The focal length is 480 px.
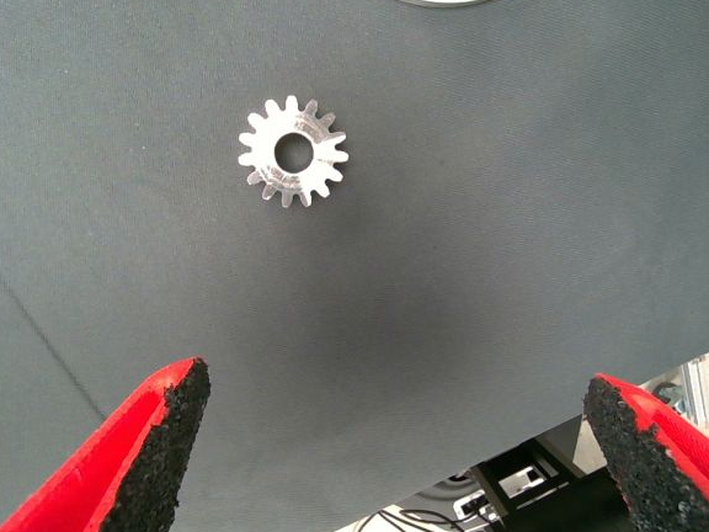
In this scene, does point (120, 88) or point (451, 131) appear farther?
point (451, 131)

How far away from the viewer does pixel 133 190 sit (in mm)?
198

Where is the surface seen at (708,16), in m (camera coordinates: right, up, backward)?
(0.158, 0.111, -0.213)

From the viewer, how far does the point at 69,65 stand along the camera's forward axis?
0.184 metres

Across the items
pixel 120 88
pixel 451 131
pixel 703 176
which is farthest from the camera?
pixel 703 176

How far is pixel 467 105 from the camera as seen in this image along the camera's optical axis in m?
0.209

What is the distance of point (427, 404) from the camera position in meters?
0.243

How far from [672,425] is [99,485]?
0.295 feet

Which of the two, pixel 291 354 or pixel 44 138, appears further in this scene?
pixel 291 354

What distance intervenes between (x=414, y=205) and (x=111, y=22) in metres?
0.141

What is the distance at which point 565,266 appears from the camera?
23.4 centimetres

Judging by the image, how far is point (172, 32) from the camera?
18.5 cm

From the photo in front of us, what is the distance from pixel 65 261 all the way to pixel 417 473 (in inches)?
7.82

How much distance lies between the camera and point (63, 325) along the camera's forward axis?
208 mm

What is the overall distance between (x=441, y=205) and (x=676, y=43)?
0.420 feet

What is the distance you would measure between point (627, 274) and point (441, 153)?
0.116 meters

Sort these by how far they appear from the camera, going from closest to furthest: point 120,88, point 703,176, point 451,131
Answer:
point 120,88, point 451,131, point 703,176

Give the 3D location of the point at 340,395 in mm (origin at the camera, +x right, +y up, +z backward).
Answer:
(-7, -64, -235)

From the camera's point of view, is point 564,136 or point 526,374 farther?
point 526,374

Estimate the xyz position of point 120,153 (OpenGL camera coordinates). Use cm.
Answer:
(-9.6, 4.6, -19.4)

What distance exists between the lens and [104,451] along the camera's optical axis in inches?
2.80

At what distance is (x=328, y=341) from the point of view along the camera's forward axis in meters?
0.227

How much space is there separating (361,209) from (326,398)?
0.094 meters
